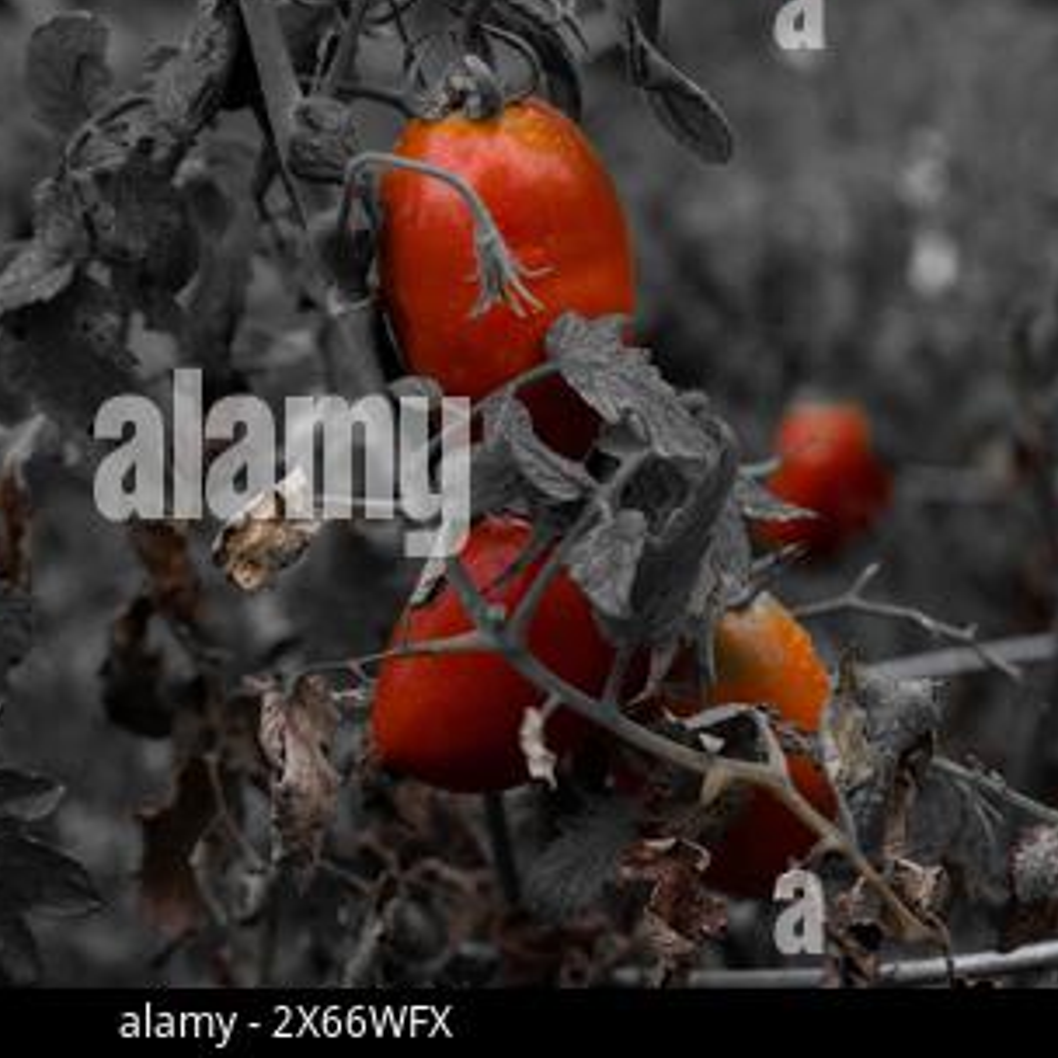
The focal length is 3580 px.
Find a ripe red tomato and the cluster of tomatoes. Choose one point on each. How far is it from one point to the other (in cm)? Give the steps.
Ripe red tomato: at (537, 234), depth ~ 76.4 cm
Cluster of tomatoes: at (485, 360), depth ~ 76.5 cm
Difference in the image plane ~ 2.9 cm
Depth difference = 76.5 - 76.4 = 0.1 cm
Total distance = sqrt(difference in the image plane**2 + depth difference**2) = sqrt(2.9**2 + 0.1**2) = 2.9 cm
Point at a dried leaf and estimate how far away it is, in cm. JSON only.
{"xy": [301, 767], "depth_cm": 76.9}
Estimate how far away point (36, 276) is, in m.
0.829
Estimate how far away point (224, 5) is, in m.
0.782
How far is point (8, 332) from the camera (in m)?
0.842
